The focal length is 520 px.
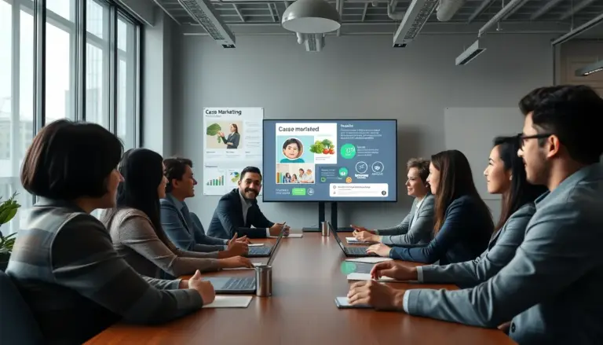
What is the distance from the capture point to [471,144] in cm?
652

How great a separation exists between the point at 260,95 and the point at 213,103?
594 mm

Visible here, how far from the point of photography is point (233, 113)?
6.58 m

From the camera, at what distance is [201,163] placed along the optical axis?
6.60 meters

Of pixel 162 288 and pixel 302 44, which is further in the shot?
pixel 302 44

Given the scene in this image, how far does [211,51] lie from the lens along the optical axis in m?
6.64

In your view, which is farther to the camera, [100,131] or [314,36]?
[314,36]

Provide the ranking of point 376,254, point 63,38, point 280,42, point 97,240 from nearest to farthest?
point 97,240, point 376,254, point 63,38, point 280,42

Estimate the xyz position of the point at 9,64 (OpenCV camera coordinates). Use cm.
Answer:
(-210, -78, 376)

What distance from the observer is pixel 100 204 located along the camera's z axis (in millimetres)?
1728

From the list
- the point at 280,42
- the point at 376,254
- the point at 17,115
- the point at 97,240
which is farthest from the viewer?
the point at 280,42

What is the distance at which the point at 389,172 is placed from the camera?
6.23 metres

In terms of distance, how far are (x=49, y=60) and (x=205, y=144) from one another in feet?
8.16

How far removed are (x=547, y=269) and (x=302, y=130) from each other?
16.5ft

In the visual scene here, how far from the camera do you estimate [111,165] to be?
1.65m

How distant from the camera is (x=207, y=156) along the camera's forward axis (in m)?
6.57

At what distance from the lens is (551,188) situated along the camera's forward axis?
158 centimetres

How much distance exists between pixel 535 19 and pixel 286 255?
5.06 meters

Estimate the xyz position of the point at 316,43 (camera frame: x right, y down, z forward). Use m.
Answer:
(0.17, -1.45, 5.88)

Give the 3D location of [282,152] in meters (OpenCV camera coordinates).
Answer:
(-0.23, -0.24, 6.30)

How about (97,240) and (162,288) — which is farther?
(162,288)

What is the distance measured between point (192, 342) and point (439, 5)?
4103 mm

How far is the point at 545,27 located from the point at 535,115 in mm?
5682
